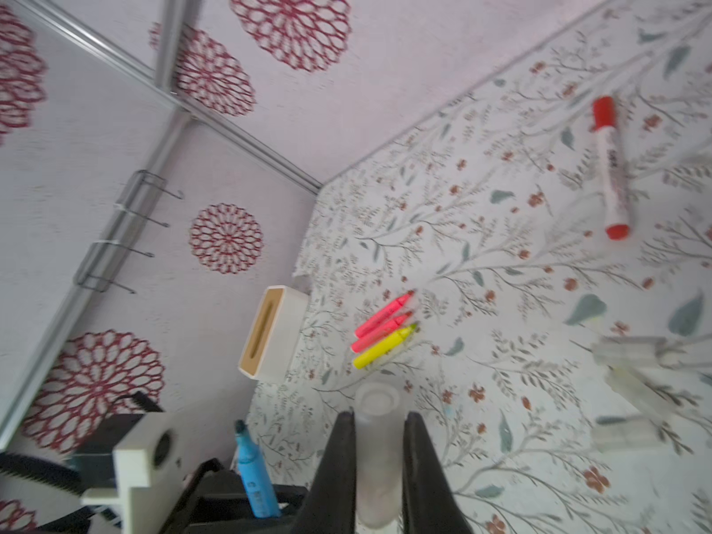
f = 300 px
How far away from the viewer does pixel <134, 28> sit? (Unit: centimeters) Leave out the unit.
61.8
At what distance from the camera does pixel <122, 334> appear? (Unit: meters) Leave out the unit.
0.657
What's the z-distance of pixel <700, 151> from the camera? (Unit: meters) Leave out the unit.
0.208
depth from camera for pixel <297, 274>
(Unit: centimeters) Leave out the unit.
77.9
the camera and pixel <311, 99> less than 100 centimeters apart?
yes
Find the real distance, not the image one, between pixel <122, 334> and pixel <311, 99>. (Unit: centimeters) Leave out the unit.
60.2
